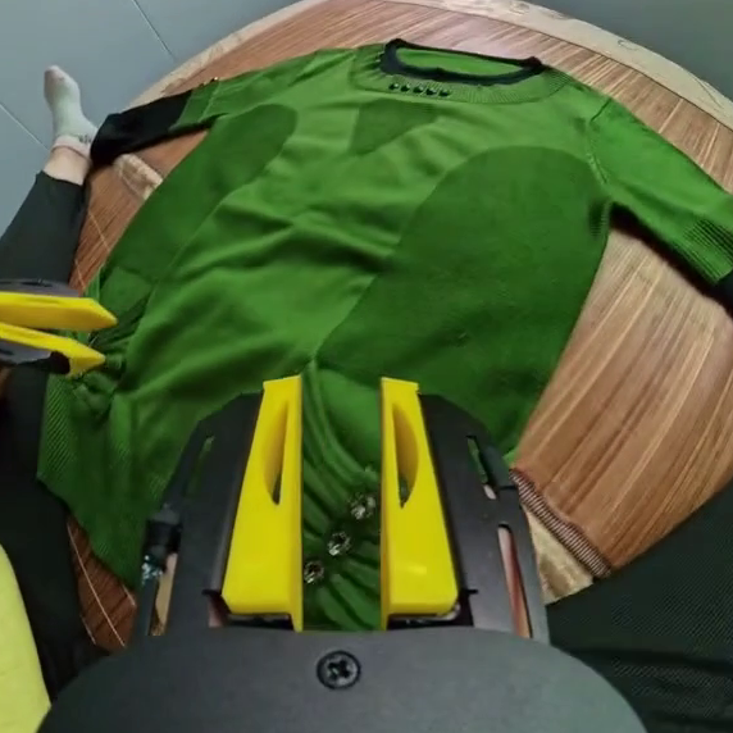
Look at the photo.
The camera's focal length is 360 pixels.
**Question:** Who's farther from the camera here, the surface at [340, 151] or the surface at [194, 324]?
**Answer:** The surface at [340, 151].

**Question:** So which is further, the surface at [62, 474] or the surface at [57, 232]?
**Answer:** The surface at [57, 232].

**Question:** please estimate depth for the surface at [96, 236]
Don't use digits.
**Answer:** Four hundred ninety-one millimetres.

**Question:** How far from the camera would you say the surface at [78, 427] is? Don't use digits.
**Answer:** Three hundred fifty millimetres.

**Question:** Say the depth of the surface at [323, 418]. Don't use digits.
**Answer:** Two hundred seventy-six millimetres.

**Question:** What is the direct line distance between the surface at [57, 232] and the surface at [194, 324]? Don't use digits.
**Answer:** Four hundred twenty-nine millimetres.

